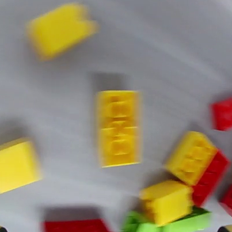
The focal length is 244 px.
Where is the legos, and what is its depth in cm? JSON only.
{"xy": [118, 128], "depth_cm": 20.7}
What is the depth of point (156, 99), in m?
0.240
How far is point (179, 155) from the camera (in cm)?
24.0
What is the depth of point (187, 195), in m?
0.229
